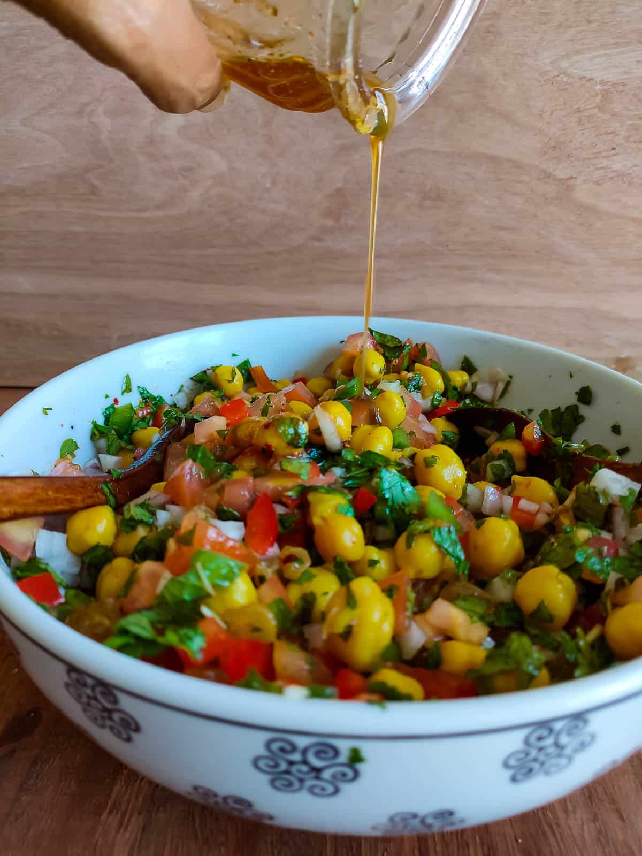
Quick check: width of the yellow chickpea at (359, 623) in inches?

0.4 in

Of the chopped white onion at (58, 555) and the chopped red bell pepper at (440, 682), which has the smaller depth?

the chopped red bell pepper

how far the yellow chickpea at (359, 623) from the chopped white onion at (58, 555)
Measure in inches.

2.1 in

